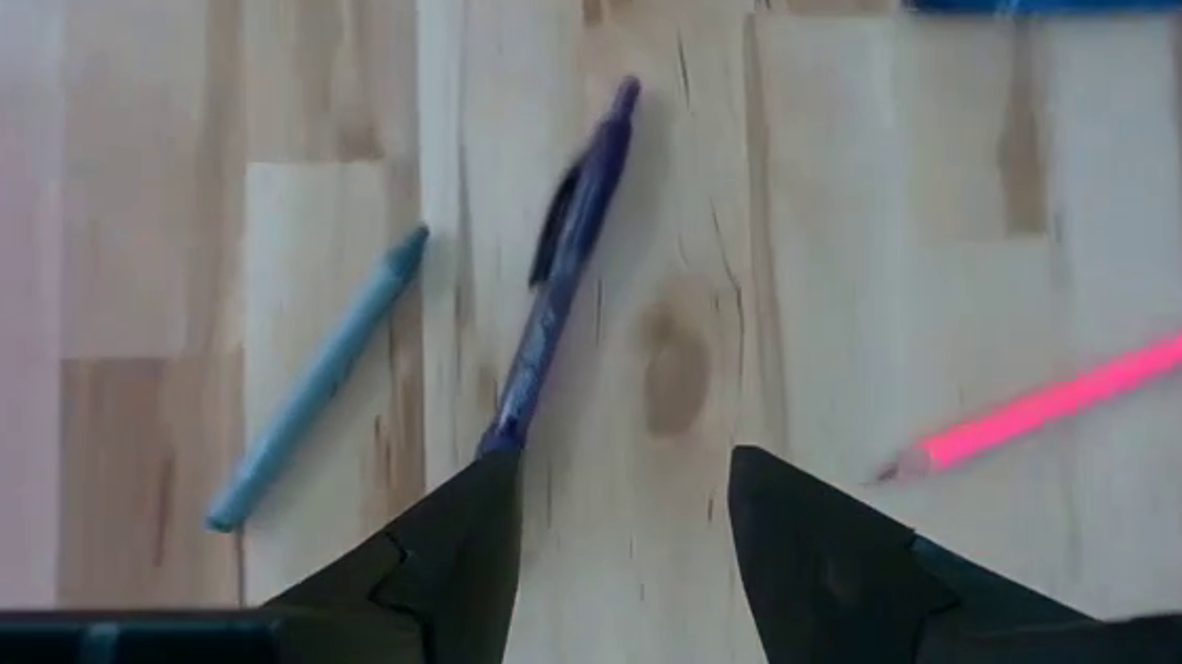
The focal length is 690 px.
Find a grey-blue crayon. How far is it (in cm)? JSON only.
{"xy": [314, 382], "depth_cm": 17.0}
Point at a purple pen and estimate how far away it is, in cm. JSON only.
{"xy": [561, 262], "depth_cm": 17.4}
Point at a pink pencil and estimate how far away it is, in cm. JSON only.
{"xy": [1067, 395], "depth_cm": 18.9}
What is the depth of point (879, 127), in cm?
19.3
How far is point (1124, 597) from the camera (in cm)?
18.9
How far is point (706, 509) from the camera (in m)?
0.180
